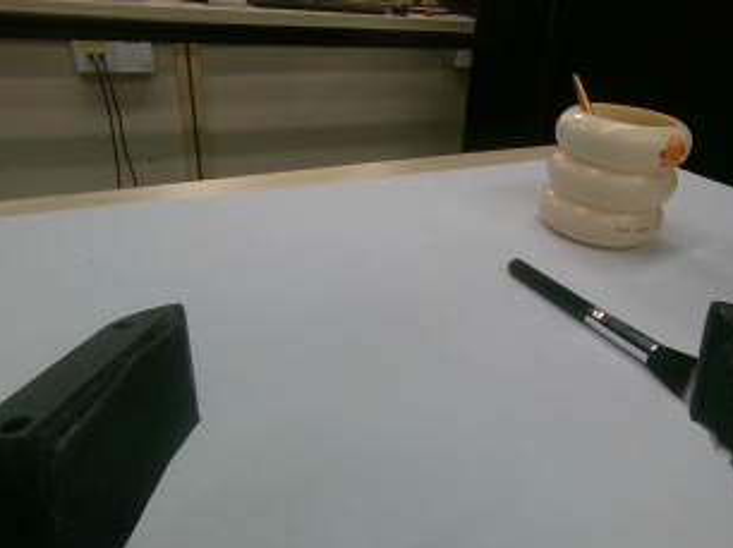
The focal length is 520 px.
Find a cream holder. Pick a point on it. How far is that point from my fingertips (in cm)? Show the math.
Where the fingertips would meet: pixel (434, 321), depth ~ 11.4 cm
Cream holder: pixel (616, 156), depth ~ 38.1 cm
Forward = object depth - fingertip depth = 38.1 - 11.4 = 26.7 cm
Right of the fingertips ~ 15.7 cm
Down from the fingertips ~ -10.4 cm
Total distance = sqrt(forward**2 + right**2 + down**2) = sqrt(26.7**2 + 15.7**2 + (-10.4)**2) = 32.7 cm
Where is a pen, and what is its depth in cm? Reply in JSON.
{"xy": [667, 362], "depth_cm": 27.6}
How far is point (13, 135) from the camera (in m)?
1.200
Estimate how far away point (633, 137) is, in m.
0.372
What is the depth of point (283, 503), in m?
0.196
